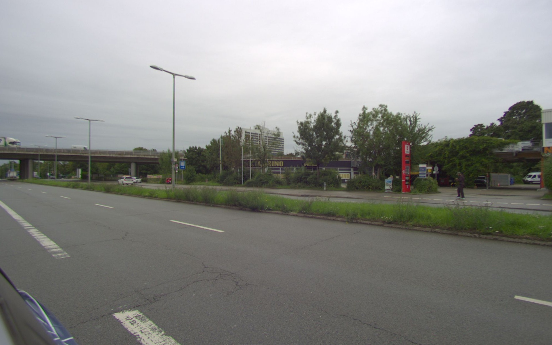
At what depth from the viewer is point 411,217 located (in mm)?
7431

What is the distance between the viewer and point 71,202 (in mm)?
15291

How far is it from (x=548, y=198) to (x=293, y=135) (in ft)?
73.5

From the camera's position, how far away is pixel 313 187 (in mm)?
31119

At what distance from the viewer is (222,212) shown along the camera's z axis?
10.4 m

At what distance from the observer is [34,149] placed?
78.0 metres

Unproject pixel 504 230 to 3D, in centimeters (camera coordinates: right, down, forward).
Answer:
(487, 120, 601)

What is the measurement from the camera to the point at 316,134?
3195 centimetres

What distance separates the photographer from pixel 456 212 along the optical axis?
7003 mm

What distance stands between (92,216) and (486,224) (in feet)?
38.1

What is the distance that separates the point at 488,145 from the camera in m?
34.2

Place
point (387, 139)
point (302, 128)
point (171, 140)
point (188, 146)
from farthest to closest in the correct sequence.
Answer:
point (188, 146) → point (302, 128) → point (387, 139) → point (171, 140)

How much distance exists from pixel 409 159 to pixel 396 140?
2077 mm

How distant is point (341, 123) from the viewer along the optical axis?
33.0m

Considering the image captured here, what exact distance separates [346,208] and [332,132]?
22.9m

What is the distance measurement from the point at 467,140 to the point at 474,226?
3586 centimetres

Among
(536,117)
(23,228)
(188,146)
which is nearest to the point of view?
(23,228)

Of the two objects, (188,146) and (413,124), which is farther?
(188,146)

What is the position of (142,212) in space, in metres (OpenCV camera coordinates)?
(-4.81, 1.50, 10.71)

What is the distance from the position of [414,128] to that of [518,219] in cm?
2285

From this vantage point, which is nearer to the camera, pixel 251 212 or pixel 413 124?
pixel 251 212

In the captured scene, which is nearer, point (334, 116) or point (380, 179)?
point (380, 179)

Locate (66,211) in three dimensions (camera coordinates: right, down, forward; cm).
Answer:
(-817, 155, 1140)
